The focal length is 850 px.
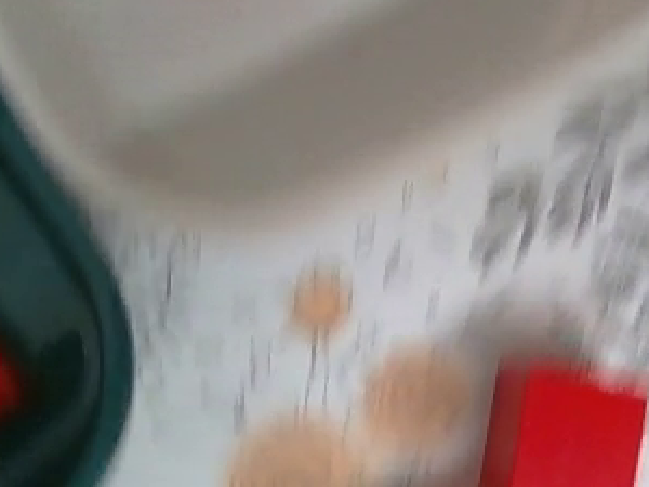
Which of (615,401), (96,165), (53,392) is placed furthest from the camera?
(53,392)

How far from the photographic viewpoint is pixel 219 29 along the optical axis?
242 millimetres

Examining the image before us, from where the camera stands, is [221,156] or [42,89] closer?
[42,89]

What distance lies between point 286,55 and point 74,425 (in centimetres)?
11.8

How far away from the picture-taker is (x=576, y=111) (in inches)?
9.71

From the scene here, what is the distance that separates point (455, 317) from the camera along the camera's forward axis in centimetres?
23.9

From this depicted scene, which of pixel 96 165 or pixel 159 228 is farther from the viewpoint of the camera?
pixel 159 228

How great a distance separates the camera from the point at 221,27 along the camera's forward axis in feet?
0.793

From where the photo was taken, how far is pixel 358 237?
240mm

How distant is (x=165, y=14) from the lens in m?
0.241

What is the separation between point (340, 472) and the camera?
233 millimetres

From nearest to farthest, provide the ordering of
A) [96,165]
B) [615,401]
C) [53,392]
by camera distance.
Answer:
[96,165] → [615,401] → [53,392]

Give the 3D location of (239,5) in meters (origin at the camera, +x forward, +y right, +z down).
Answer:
(0.243, -0.024, -0.066)

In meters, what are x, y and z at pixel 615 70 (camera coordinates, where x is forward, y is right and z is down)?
(0.249, 0.084, -0.049)

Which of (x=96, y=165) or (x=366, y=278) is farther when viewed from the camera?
(x=366, y=278)

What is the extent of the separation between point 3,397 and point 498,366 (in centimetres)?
13.4

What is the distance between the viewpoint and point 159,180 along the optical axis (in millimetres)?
228

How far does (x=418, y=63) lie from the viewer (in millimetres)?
243

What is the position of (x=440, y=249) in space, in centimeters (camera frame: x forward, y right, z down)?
(24.1, 3.3, 0.2)

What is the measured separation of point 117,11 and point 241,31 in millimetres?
34

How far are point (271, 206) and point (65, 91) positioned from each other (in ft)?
0.230

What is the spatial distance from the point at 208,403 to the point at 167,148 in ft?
0.235
